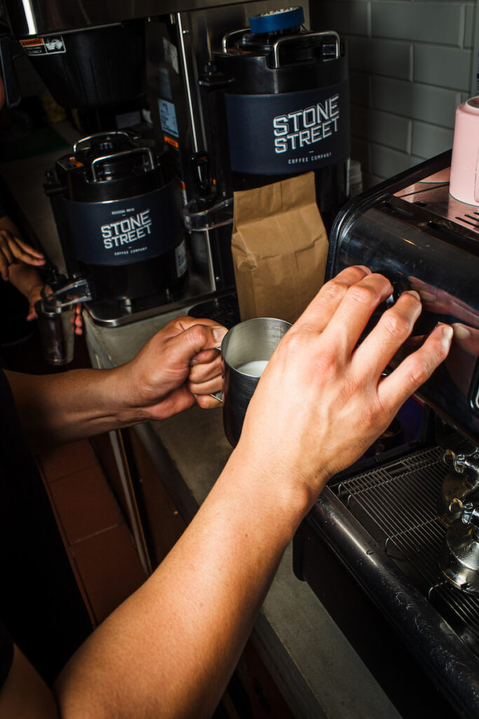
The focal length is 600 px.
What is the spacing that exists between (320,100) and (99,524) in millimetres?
1743

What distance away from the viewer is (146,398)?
91 centimetres

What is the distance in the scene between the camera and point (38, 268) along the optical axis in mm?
1908

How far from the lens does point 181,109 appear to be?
4.09ft

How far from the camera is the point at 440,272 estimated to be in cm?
56

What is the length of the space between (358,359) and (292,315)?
0.58m

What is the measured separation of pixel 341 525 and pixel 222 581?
19 centimetres

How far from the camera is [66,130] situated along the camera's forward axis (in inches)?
112

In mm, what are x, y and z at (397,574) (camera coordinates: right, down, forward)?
(155, 210, 590)

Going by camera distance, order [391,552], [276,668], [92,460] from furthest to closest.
[92,460] → [276,668] → [391,552]

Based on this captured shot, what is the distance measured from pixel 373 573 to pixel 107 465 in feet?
5.34

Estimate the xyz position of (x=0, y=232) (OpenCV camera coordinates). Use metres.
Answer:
(-0.74, -0.39, 1.87)

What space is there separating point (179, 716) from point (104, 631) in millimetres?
90

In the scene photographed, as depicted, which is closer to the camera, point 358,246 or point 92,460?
point 358,246

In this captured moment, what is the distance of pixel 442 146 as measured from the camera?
143 cm

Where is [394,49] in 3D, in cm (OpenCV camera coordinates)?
(38, -75, 146)

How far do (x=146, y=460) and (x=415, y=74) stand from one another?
3.60 ft

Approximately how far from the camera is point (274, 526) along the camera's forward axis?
1.68ft

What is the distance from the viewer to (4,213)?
2066 millimetres

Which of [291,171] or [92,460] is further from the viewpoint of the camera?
[92,460]

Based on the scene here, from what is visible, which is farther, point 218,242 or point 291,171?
point 218,242

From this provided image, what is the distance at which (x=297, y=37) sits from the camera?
101 cm

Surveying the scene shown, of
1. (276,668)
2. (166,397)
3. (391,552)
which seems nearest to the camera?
(391,552)
